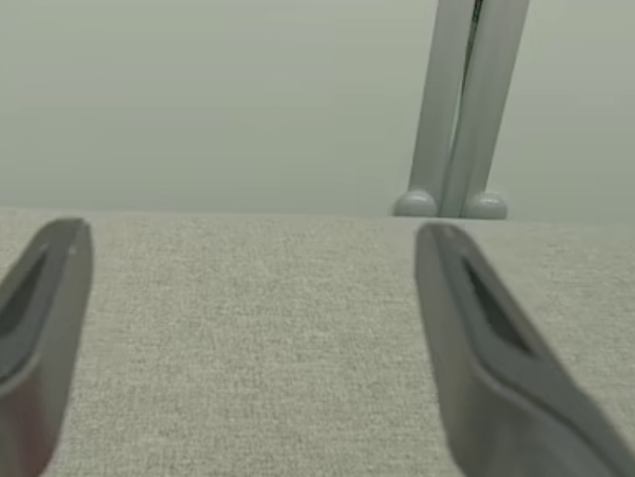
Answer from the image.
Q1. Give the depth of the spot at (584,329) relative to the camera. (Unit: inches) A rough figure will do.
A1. 14 in.

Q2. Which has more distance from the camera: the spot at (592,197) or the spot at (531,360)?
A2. The spot at (592,197).

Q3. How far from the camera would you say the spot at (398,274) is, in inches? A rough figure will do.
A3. 16 in.

